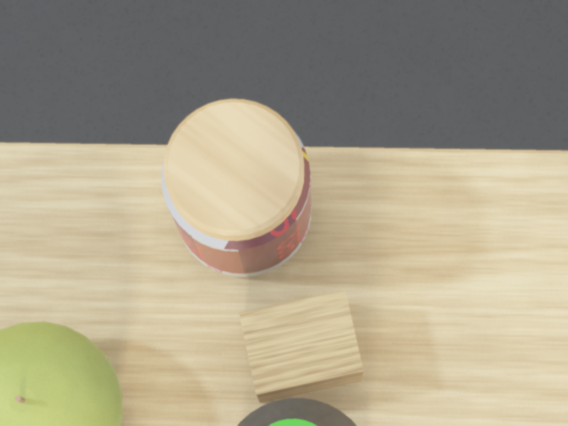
How far from pixel (178, 400) is the jar at (238, 187) (inches)? Leave out the unit. Answer: 5.1
So which is further, pixel (178, 400) or pixel (320, 416)? Answer: pixel (178, 400)
Between pixel (320, 416) and pixel (211, 145), what's the distance (inches)? Leave out the unit. Answer: 5.5
Check: the jar at (238, 187) nearer than 34 inches to camera? (yes/no) Answer: yes
Which is closer to where the photo was taken from, pixel (398, 117) or pixel (20, 418)? Answer: pixel (20, 418)
